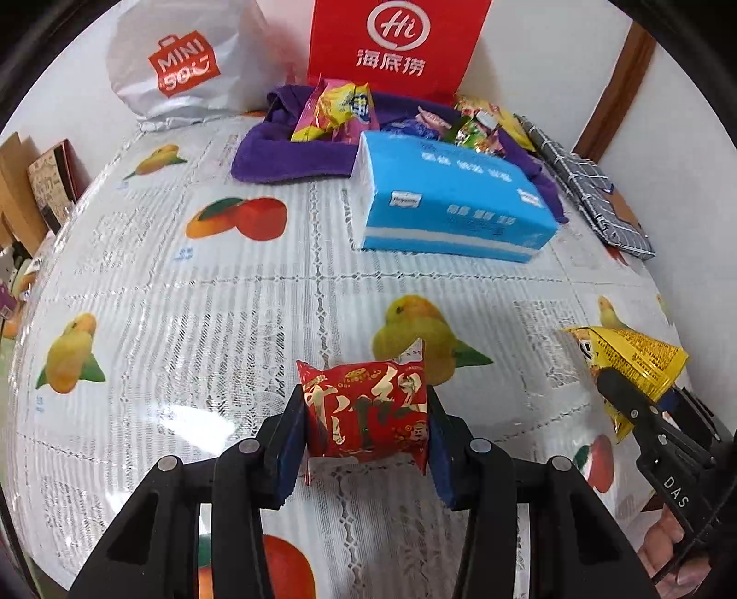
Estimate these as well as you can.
camera depth of the surface at 497,174: 18 cm
greater camera distance (the surface at 156,242, the surface at 279,372): the surface at 156,242
more remote of the surface at 605,320 and the surface at 379,462: the surface at 605,320
the surface at 379,206 depth value: 16 cm
the surface at 605,320 to the surface at 279,372 dist: 31 cm
depth of the surface at 191,315: 15 cm
point-to-point distance the surface at 379,206–the surface at 497,174: 11 cm
